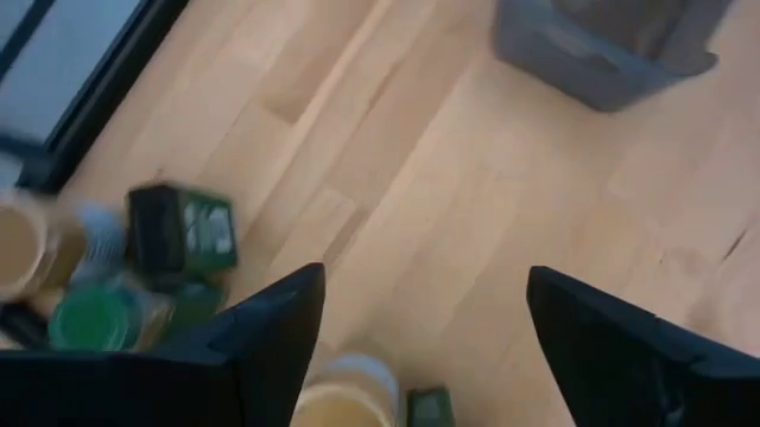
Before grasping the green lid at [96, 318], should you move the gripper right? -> no
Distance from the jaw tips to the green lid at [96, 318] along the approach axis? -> About 0.080 meters along the axis.
